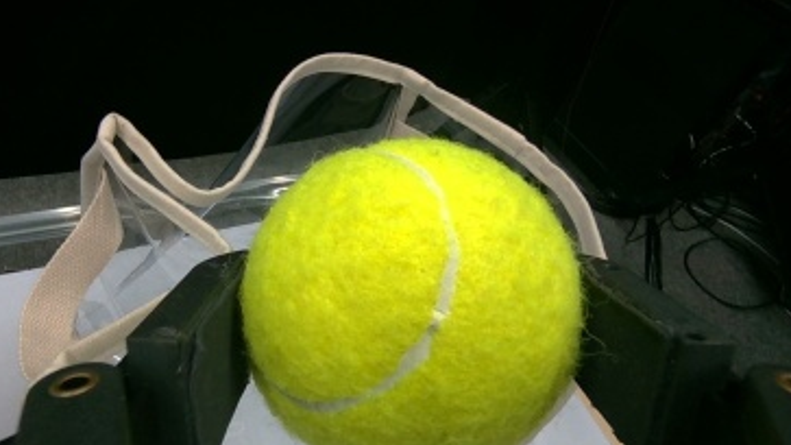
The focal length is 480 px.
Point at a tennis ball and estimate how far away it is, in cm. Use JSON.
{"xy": [412, 282], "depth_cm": 6.8}
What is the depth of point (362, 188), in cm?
7.5
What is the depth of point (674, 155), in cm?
141.7
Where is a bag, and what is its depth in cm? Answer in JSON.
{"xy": [164, 217], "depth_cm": 22.7}
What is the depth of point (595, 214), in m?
1.542
